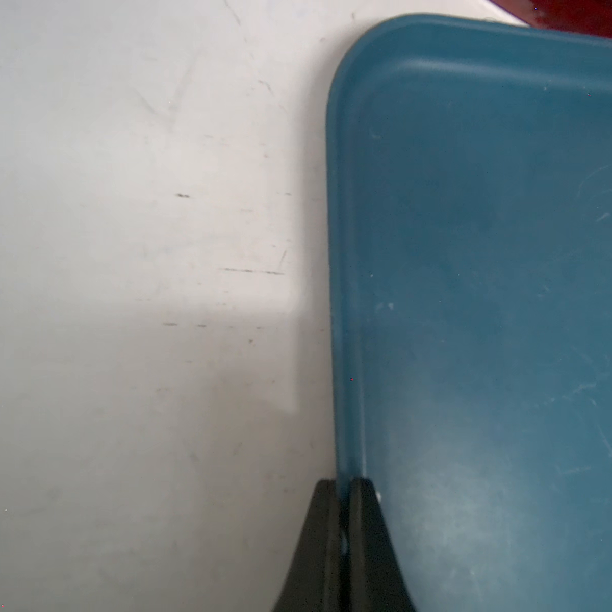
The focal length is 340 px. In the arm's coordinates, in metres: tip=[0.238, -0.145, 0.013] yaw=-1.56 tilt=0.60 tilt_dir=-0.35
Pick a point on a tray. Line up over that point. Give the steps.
Tray: pixel (589, 198)
Going straight down, the gripper lands at: (351, 492)
Offset right in the image ≈ 0.083 m
Offset up in the image ≈ 0.083 m
Image right, in the arm's axes = (cos(yaw), sin(yaw)) = (cos(-1.56), sin(-1.56)) = (0.011, -1.000)
Image up, in the arm's axes = (-sin(yaw), cos(yaw)) = (1.000, 0.011)
Move = offset right · image right + offset up · image up = 0.083 · (0.011, -1.000) + 0.083 · (1.000, 0.011) = (0.084, -0.082) m
Goal = tip + move = (0.238, -0.145) + (0.084, -0.082) = (0.322, -0.227) m
Length of the move = √(0.084² + (-0.082)²) = 0.117 m
Lined up before the move (within 0.02 m)? 0.117 ≥ 0.02, so no
